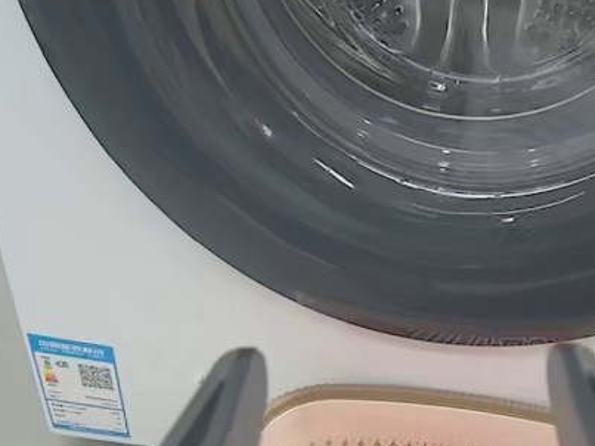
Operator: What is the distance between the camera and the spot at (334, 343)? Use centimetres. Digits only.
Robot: 50.1
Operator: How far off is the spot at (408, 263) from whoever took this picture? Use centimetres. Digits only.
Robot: 41.3
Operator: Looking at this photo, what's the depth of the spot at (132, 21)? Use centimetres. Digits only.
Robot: 39.1
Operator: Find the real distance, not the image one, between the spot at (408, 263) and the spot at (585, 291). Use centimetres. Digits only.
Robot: 10.0
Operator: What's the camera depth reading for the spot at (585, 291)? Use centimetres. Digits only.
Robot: 38.9
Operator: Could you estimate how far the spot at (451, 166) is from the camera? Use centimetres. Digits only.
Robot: 43.3
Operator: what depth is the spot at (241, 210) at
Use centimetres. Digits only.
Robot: 42.4
